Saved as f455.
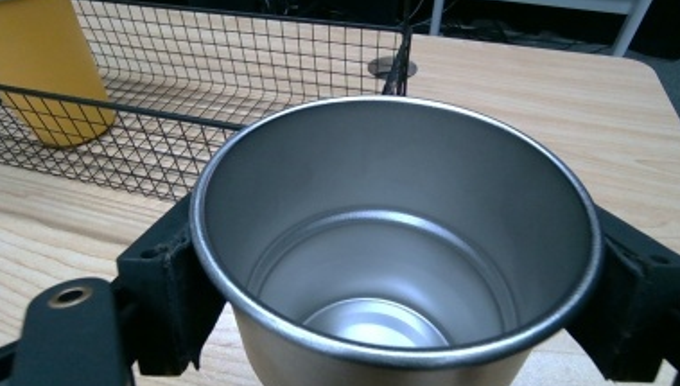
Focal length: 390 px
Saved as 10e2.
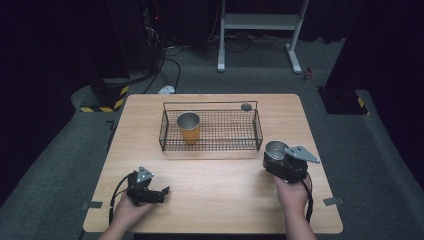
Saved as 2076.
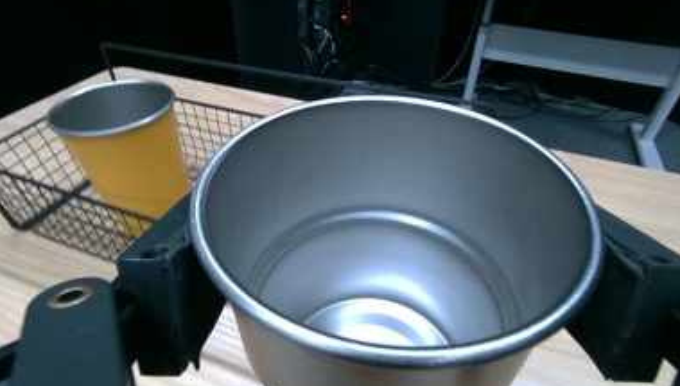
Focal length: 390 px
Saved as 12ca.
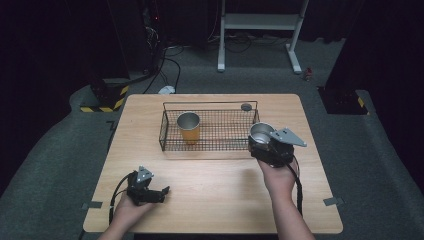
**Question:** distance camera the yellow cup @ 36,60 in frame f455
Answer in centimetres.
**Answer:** About 26.1 centimetres.

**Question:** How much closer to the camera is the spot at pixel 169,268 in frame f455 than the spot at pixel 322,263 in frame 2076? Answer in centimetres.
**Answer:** 5.6 centimetres.

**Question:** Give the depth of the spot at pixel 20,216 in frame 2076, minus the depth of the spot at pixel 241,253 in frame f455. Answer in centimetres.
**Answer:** 26.3 centimetres.

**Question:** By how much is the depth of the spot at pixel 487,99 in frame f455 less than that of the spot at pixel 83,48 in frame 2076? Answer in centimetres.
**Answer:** 78.2 centimetres.

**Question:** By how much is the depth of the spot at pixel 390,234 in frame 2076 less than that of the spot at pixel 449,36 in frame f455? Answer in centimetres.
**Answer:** 174.8 centimetres.

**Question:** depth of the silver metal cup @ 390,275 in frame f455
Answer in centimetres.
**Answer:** About 12.6 centimetres.

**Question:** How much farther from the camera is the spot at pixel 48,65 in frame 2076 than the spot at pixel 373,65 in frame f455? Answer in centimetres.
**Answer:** 65.9 centimetres.

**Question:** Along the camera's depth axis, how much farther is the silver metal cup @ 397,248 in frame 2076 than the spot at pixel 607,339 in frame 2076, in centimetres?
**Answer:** About 5.3 centimetres.

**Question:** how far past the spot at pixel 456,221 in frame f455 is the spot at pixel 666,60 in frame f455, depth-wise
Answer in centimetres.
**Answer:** About 153.9 centimetres.

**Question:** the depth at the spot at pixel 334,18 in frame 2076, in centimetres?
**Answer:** About 176.0 centimetres.

